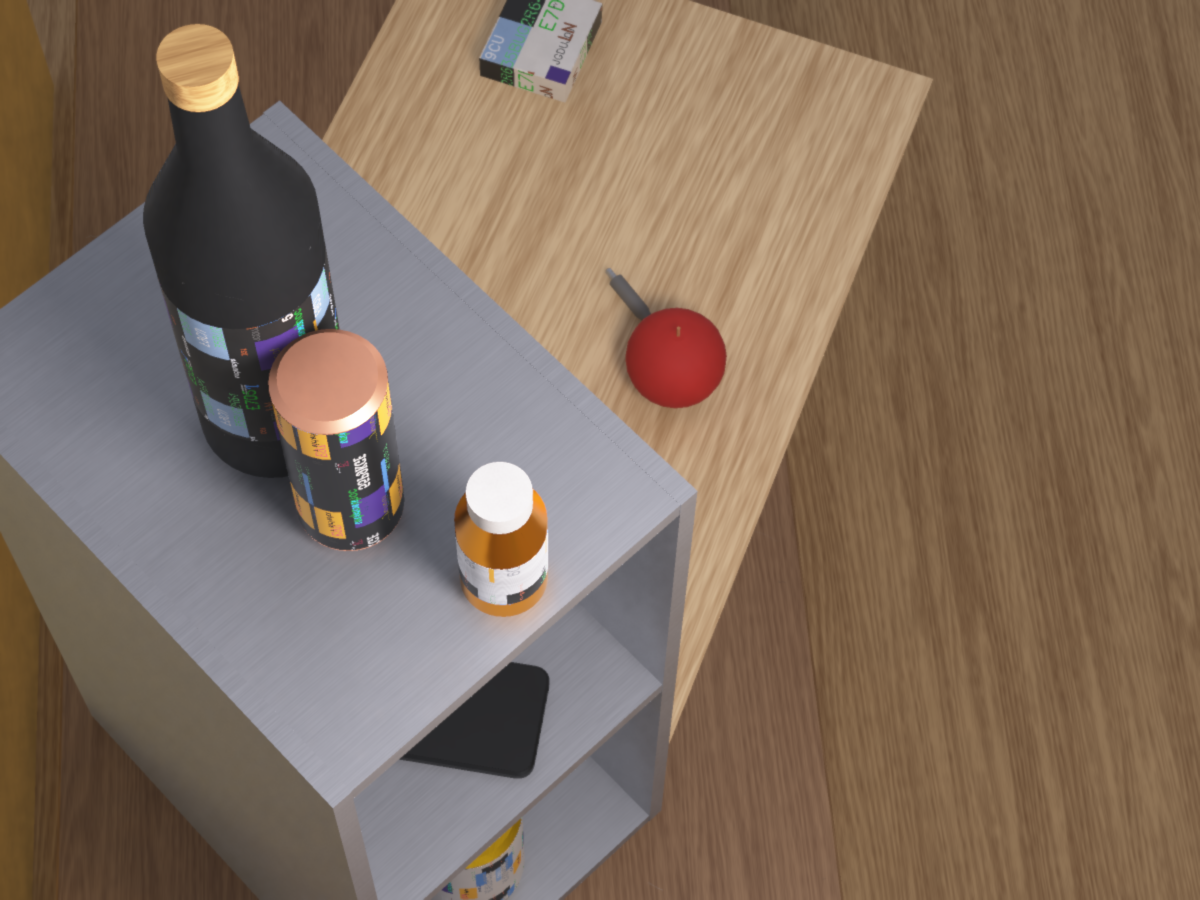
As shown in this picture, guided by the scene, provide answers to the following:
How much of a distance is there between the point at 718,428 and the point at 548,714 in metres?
0.426

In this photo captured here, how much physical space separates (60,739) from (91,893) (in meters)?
0.113

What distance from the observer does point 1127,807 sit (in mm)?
2319

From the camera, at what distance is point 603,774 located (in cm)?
165.4

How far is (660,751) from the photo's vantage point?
153.4 cm

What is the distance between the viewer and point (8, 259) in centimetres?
234.8

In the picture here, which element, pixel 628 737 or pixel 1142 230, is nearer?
pixel 628 737

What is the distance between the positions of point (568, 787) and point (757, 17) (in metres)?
1.307

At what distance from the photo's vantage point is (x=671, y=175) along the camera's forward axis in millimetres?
1884

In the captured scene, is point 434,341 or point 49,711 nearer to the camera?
point 434,341

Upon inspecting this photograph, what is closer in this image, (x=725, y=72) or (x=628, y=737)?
(x=628, y=737)

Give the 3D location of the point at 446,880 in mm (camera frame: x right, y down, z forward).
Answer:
(-86, 243, 1371)

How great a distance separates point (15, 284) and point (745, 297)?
2.853 feet

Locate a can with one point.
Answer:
(338,438)

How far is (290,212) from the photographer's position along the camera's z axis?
103.7 cm

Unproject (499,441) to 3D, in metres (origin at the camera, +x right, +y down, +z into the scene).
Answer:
(-0.050, -0.004, 1.217)

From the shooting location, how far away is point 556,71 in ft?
6.218

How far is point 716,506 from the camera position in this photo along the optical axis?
5.768 ft
